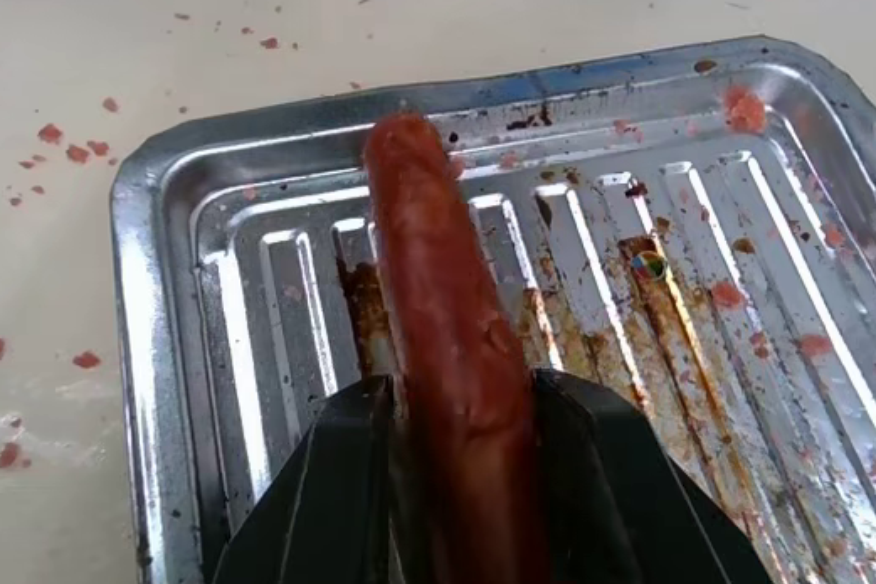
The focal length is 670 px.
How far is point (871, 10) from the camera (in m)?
0.15
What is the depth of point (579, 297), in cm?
11.6
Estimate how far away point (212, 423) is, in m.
0.10
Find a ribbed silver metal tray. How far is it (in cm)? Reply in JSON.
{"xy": [796, 355], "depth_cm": 11.3}
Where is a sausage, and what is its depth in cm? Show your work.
Location: (466, 381)
Opposite edges: (408, 430), (532, 407)
Size in the image = √((532 - 408)² + (430 - 407)²) = 126 px
True size ≈ 1.7 cm
Depth = focal length × true size / size in the image = 670 × 1.7 / 126 = 9.0 cm
